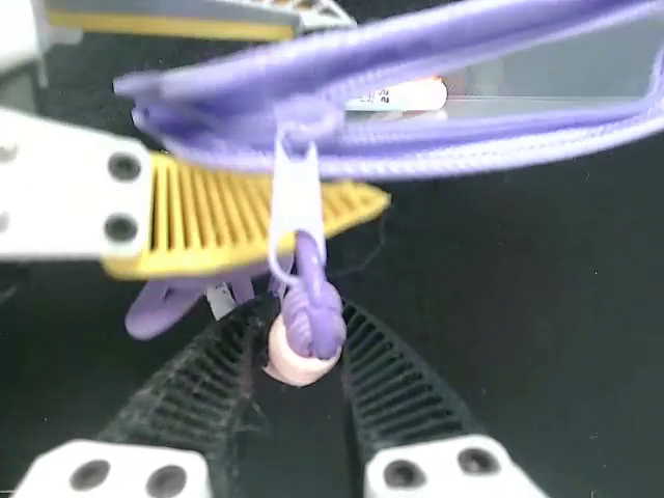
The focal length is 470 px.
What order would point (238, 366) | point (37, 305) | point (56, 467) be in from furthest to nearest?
point (37, 305), point (238, 366), point (56, 467)

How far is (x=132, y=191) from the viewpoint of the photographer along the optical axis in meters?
0.090

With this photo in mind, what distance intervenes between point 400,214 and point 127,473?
266 millimetres

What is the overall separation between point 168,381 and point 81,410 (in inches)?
8.79

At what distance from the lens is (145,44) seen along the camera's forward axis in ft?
0.897

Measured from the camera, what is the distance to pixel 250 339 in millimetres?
114

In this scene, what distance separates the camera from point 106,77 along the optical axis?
0.881 ft

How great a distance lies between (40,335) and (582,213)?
0.372 m

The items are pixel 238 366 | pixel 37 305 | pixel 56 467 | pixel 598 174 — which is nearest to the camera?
pixel 56 467

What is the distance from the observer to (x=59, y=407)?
0.899ft

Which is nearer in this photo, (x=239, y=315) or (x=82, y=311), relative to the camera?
(x=239, y=315)

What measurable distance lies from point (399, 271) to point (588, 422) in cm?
19.6

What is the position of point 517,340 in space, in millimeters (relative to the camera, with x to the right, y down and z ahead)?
(140, 71, 344)

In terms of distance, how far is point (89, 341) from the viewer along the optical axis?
10.85 inches

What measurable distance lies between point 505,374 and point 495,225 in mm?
108

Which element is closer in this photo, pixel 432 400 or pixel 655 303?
pixel 432 400

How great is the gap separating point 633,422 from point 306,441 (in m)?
0.265

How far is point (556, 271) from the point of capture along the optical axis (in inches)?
13.79

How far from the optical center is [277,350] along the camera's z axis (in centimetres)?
11.4

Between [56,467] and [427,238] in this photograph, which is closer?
[56,467]

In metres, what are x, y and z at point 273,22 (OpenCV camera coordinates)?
(-0.018, -0.078, 0.166)

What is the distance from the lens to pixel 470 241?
13.08 inches

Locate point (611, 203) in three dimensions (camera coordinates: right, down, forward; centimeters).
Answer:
(21.8, -3.1, 36.0)
